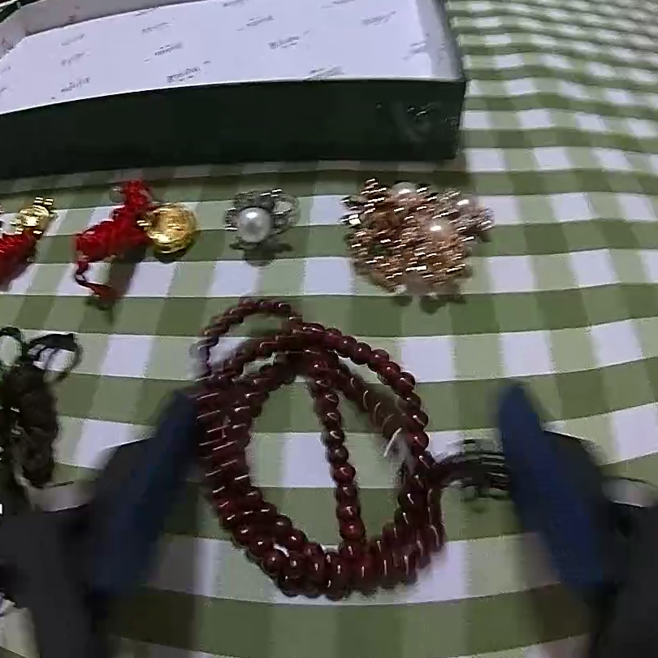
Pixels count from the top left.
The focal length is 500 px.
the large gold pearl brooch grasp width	0.041 m
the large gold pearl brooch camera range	0.148 m
